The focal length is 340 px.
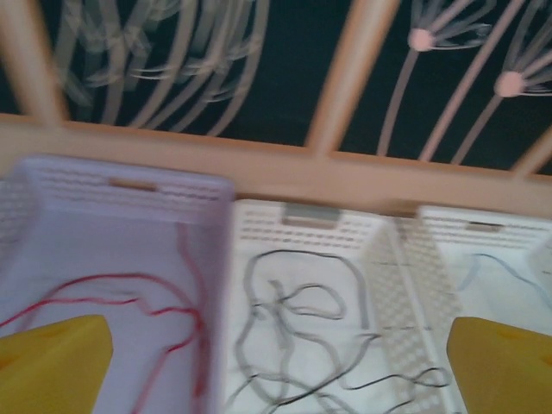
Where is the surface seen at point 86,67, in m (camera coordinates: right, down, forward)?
(-0.205, -0.154, 0.368)

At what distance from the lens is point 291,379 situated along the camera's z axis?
1.219 ft

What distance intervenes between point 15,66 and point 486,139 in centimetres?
60.4

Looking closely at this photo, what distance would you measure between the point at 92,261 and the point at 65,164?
122mm

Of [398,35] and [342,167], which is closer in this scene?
[398,35]

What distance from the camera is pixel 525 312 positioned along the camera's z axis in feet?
1.639

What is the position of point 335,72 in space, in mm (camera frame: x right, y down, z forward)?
(71, -160, 397)

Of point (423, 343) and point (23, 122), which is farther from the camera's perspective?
point (23, 122)

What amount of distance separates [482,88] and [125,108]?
1.464ft

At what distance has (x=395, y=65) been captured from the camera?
1.303 ft

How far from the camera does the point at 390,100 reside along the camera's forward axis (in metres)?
0.433

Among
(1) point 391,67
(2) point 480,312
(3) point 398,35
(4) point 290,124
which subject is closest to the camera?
(3) point 398,35

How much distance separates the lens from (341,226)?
0.458 metres

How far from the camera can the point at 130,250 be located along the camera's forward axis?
1.426 ft

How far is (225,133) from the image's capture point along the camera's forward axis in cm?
44.8

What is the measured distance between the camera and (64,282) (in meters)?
0.390

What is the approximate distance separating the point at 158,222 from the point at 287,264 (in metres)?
0.188
